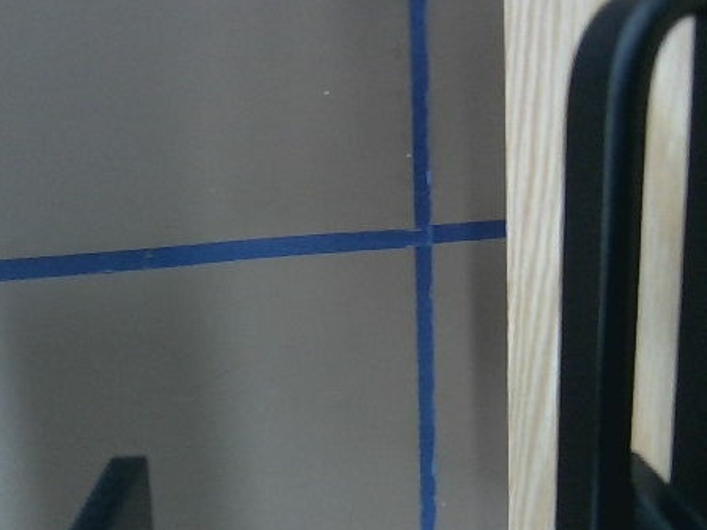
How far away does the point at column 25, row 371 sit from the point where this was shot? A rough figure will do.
36 cm

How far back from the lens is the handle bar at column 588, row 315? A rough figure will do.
12 cm

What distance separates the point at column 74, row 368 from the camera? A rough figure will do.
36 cm

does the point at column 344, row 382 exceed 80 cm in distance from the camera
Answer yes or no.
no

